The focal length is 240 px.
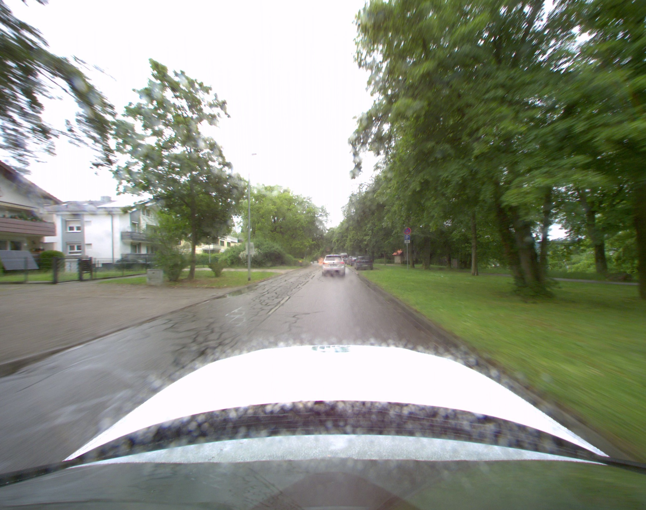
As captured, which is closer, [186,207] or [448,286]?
[448,286]

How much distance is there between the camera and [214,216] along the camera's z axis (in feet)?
50.2

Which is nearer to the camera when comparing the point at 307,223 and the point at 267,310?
the point at 267,310

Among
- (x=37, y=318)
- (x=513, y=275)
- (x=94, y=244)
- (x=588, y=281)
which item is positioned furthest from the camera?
(x=94, y=244)

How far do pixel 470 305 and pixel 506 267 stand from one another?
3.69 metres

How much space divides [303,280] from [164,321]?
9417 millimetres

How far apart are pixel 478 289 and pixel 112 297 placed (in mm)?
15038

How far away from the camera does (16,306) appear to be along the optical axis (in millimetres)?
7472

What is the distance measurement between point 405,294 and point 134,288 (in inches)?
499

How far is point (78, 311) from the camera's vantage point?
7.29 metres

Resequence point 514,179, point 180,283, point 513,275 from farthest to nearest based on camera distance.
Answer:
1. point 180,283
2. point 513,275
3. point 514,179

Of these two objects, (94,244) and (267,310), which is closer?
(267,310)

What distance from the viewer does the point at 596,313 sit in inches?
232

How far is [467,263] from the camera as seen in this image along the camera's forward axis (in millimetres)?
31802

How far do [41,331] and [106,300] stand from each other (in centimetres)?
406

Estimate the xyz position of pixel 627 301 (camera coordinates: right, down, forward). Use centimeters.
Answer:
(1055, 165, 851)

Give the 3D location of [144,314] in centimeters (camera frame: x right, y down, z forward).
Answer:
(-535, 175, 706)

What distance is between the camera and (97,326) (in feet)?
19.5

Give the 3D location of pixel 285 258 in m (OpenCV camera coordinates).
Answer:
(-6.60, 0.70, 38.15)

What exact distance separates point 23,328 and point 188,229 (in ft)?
36.1

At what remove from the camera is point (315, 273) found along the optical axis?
2102 centimetres

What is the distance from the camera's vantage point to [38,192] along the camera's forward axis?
2260 centimetres

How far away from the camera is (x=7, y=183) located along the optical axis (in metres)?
21.1
